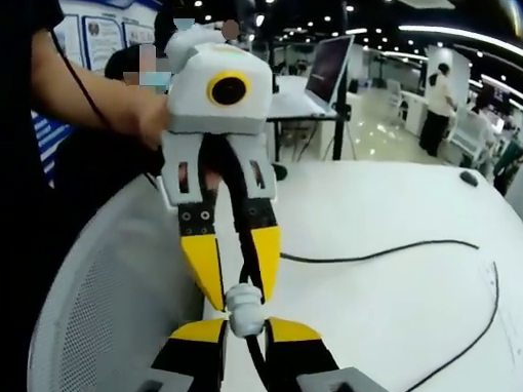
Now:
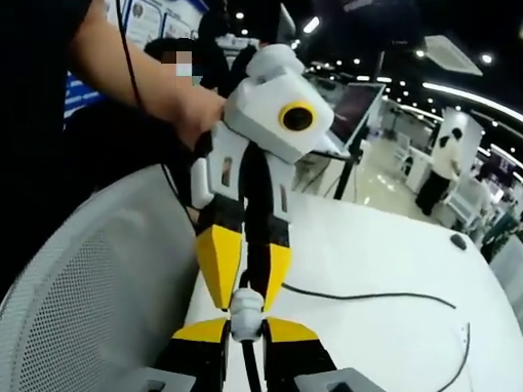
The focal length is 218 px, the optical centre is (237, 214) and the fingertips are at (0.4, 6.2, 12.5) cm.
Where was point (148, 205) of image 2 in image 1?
[146, 210]
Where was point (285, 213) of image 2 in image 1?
[264, 190]
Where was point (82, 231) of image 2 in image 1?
[87, 255]
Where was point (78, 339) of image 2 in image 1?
[108, 346]
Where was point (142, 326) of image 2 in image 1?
[166, 322]
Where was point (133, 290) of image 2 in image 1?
[152, 289]
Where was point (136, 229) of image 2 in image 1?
[140, 234]
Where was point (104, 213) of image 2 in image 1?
[105, 232]
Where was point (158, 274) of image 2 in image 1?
[172, 268]
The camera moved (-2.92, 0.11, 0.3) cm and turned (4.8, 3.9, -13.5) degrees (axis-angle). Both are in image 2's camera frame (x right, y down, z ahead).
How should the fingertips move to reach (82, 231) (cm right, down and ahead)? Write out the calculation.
Same point in image 1: (87, 255)
Lens distortion: too large to triangulate
Depth by eye ~ 19.8 cm
Right of the camera ~ -17.3 cm
Down from the camera ~ 1.9 cm
From the fingertips = (right, down, depth) - fingertips = (-17.3, 1.9, 19.8) - (0.4, 6.2, 12.5) = (-17.7, -4.3, 7.3) cm
If I closed now, would that point be between the fingertips? no
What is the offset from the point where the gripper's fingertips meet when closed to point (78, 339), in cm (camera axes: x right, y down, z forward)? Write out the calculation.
Same point in image 1: (108, 346)
Lens distortion: too large to triangulate
Depth by eye ~ 15.6 cm
Right of the camera ~ -16.9 cm
Down from the camera ~ 13.3 cm
From the fingertips = (right, down, depth) - fingertips = (-16.9, 13.3, 15.6) - (0.4, 6.2, 12.5) = (-17.3, 7.1, 3.1) cm
If I closed now, would that point be between the fingertips? no
